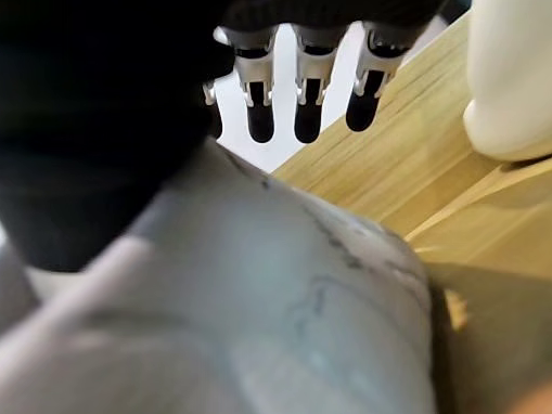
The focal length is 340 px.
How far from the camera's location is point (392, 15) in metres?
0.070

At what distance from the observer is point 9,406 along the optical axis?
33 mm

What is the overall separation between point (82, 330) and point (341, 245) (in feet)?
0.173

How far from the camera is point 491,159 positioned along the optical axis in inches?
6.89

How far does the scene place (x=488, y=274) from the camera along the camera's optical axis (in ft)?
0.220

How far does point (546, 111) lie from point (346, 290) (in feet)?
0.410

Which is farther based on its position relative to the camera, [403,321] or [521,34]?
[521,34]

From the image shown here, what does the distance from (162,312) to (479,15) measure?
165 mm

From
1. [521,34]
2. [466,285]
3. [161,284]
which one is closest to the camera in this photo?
[161,284]

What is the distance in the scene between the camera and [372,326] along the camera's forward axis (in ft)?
0.211

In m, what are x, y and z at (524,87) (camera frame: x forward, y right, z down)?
(0.142, 0.096, -0.047)

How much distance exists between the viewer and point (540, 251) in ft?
0.214

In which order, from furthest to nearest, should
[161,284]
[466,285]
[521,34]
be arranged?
[521,34]
[466,285]
[161,284]

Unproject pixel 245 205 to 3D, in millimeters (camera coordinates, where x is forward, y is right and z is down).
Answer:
(61, -6, 0)

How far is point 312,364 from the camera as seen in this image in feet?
0.166

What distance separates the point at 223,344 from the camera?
4.5 centimetres

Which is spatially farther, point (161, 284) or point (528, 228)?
point (528, 228)

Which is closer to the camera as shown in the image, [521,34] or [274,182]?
[274,182]

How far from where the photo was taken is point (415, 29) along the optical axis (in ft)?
0.269

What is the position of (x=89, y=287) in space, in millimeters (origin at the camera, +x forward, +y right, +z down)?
(42, -24, 10)

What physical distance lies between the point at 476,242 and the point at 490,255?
0.011 metres

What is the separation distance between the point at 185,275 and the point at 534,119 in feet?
0.508

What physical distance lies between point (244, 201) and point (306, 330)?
0.94 inches
